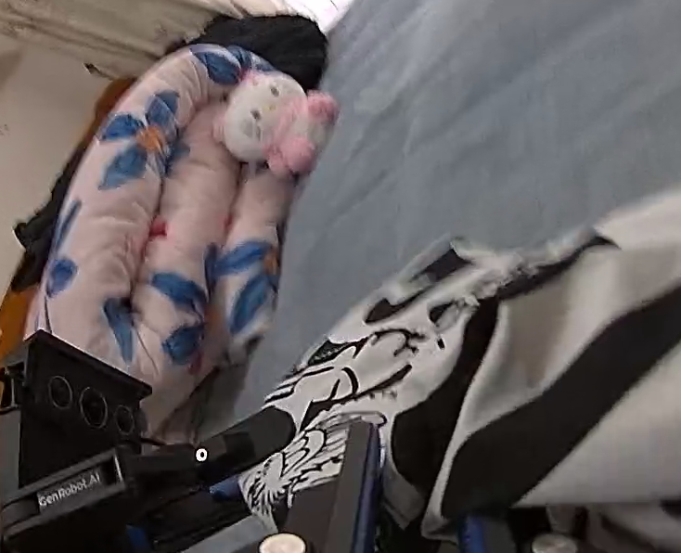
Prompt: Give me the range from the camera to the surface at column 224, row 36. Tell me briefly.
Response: 4.1 ft.

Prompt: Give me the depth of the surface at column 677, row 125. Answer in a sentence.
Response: It's 0.9 ft away.

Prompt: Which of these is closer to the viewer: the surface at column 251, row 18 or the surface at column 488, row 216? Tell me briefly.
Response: The surface at column 488, row 216.

